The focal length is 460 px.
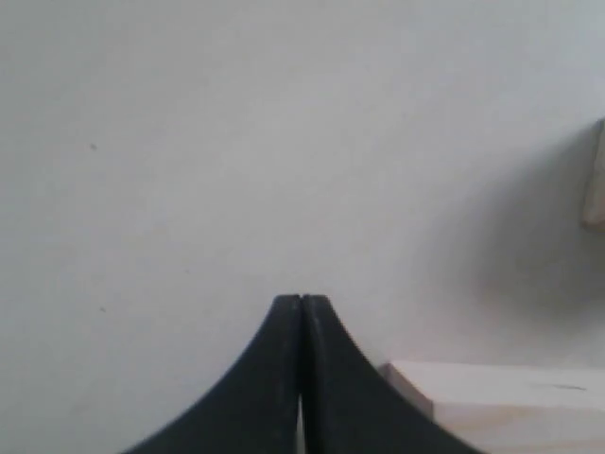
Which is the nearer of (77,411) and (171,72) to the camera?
(77,411)

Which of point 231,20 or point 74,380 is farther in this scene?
point 231,20

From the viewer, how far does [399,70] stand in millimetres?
207

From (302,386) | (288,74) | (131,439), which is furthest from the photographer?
(288,74)

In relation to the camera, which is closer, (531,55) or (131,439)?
(131,439)

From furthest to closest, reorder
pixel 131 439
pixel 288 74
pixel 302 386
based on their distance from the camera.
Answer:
pixel 288 74 > pixel 131 439 > pixel 302 386

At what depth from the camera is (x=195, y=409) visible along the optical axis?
69 millimetres

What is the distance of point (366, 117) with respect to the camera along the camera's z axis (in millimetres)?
204

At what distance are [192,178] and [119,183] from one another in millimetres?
31

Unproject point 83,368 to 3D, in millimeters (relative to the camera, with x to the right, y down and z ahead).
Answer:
(-87, 65, 187)

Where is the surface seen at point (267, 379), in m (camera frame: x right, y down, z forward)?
(-0.005, 0.029, 0.078)

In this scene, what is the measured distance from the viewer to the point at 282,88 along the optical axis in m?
0.21

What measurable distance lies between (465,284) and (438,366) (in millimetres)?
35

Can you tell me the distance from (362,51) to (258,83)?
4.9 centimetres

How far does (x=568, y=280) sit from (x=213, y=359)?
0.15 meters

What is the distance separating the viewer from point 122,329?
19.0 centimetres

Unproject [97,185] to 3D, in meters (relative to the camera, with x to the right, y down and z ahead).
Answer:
(-0.086, -0.009, 0.199)

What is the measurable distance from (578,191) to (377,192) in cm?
8.4

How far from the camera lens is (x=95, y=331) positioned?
19.0 centimetres

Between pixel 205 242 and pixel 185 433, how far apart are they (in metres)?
0.14

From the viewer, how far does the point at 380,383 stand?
7.8 cm

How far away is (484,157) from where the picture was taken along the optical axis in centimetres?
20.1

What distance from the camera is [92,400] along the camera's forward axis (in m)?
0.18
